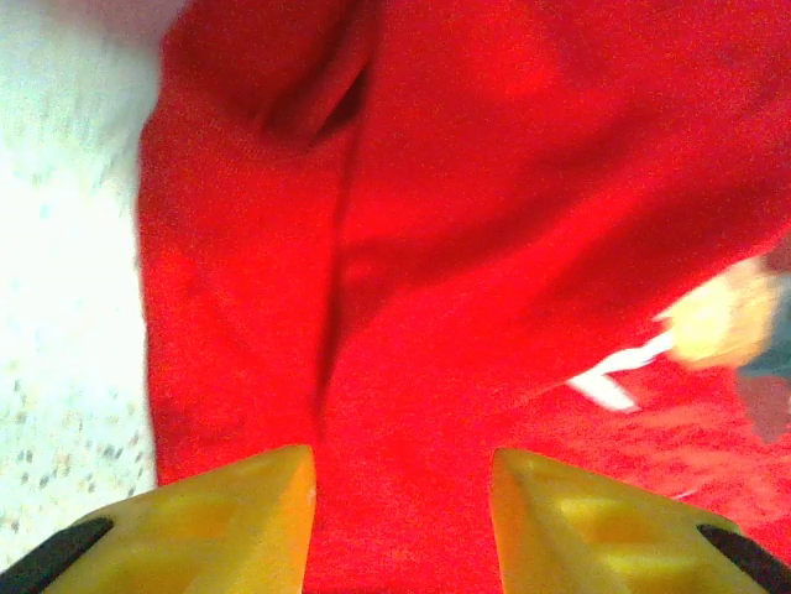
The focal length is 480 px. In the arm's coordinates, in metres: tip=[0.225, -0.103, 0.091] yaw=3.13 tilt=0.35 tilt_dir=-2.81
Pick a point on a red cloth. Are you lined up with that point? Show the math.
Red cloth: pixel (415, 209)
Where the gripper would land: (329, 327)
Error right in the image ≈ 0.030 m
Error up in the image ≈ 0.037 m
Image right, in the arm's axes = (cos(yaw), sin(yaw)) = (cos(3.13), sin(3.13)) = (-1.000, 0.012)
Image up, in the arm's axes = (-sin(yaw), cos(yaw)) = (-0.012, -1.000)
Move = error right × image right + error up × image up = 0.030 × (-1.000, 0.012) + 0.037 × (-0.012, -1.000) = (-0.030, -0.037) m
New position = tip + move = (0.225, -0.103) + (-0.030, -0.037) = (0.195, -0.140) m
Length of the move = √((-0.030)² + (-0.037)²) = 0.048 m
Lined up (within 0.02 m)? 0.048 ≥ 0.02, so no
